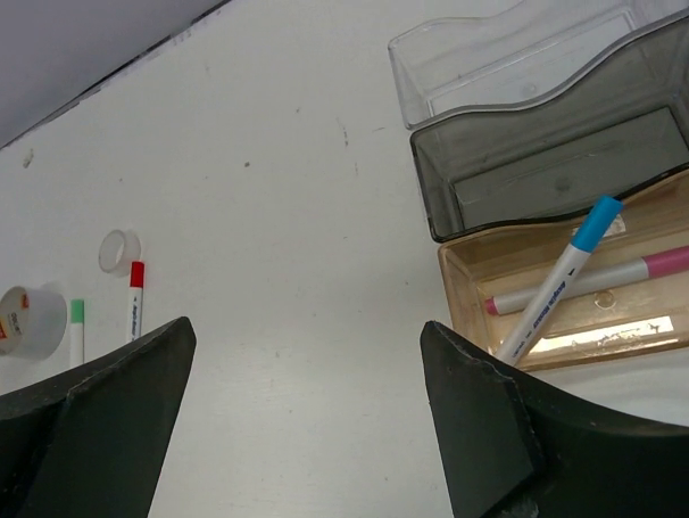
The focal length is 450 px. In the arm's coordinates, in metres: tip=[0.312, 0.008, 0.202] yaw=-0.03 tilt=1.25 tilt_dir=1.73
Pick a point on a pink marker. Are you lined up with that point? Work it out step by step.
Pink marker: pixel (670, 262)
Spot straight below the gripper: (452, 378)
Offset right in the image: about 0.131 m
Offset up in the image: about 0.057 m
Image right, in the arm's axes = (cos(yaw), sin(yaw)) = (cos(-0.03), sin(-0.03)) = (1.000, -0.030)
Image up, in the arm's axes = (-sin(yaw), cos(yaw)) = (0.030, 1.000)
Move = offset right * image right + offset up * image up = 0.131 * (1.000, -0.030) + 0.057 * (0.030, 1.000) = (0.133, 0.053) m
Target = tip + move = (0.312, 0.008) + (0.133, 0.053) = (0.445, 0.061) m
Length of the move = sqrt(0.133^2 + 0.053^2) = 0.143 m
Lined up (within 0.02 m)? 0.143 >= 0.02, so no
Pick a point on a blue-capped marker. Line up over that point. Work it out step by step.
Blue-capped marker: pixel (606, 210)
Spot straight below the gripper: (452, 378)
Offset right in the image: about 0.103 m
Offset up in the image: about 0.078 m
Image right, in the arm's axes = (cos(yaw), sin(yaw)) = (cos(-0.03), sin(-0.03)) = (1.000, -0.030)
Image up, in the arm's axes = (-sin(yaw), cos(yaw)) = (0.030, 1.000)
Move = offset right * image right + offset up * image up = 0.103 * (1.000, -0.030) + 0.078 * (0.030, 1.000) = (0.105, 0.075) m
Target = tip + move = (0.312, 0.008) + (0.105, 0.075) = (0.417, 0.083) m
Length of the move = sqrt(0.105^2 + 0.075^2) = 0.129 m
Lined up before moving (within 0.02 m)? 0.129 >= 0.02, so no
